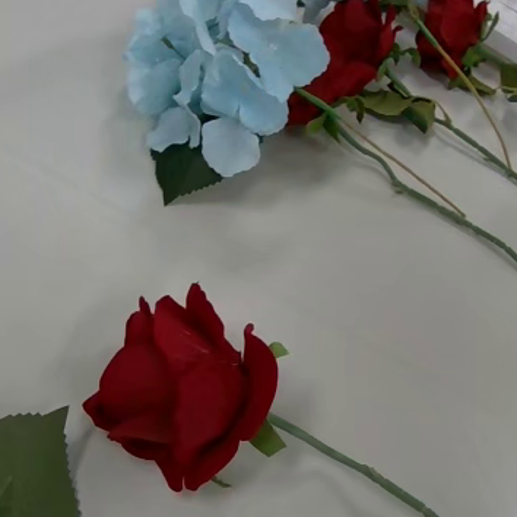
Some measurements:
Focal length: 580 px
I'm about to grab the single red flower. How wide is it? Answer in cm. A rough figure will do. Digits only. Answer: 7
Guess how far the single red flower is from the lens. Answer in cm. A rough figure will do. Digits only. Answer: 24
